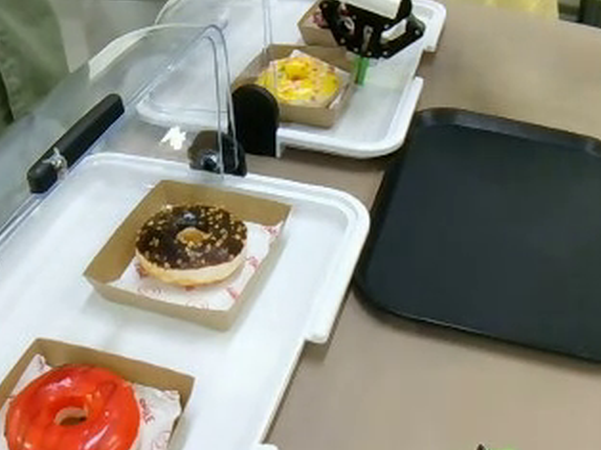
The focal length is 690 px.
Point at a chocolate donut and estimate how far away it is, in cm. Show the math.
Position in the image: (190, 246)
Endpoints: (136, 245), (245, 245)
Span in pixels = 245 - 136 = 109 px
Real span ≈ 9.3 cm
Distance from the camera = focal length · real span / span in pixels = 690 · 9.3 / 109 = 58.9 cm
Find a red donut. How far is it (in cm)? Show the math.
Position in the image: (75, 420)
Endpoints: (6, 424), (140, 424)
Span in pixels = 140 - 6 = 134 px
Real span ≈ 9.1 cm
Distance from the camera = focal length · real span / span in pixels = 690 · 9.1 / 134 = 46.9 cm
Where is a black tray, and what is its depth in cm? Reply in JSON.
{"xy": [506, 236], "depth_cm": 60.9}
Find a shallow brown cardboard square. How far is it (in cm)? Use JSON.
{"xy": [255, 209], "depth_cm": 62.1}
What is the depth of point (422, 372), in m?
0.504
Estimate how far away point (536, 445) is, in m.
0.450
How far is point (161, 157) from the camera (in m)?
0.716
